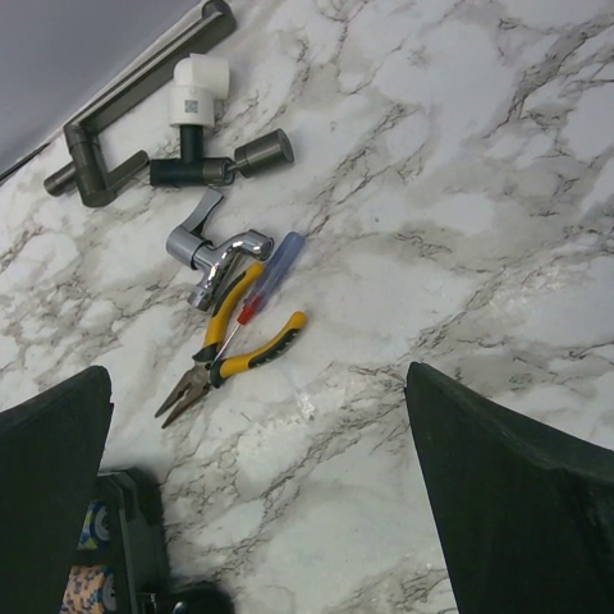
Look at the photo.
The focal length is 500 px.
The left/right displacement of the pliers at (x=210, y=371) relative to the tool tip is 4.8 centimetres to the left.
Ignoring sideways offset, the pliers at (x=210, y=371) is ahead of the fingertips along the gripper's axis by 14.6 centimetres.
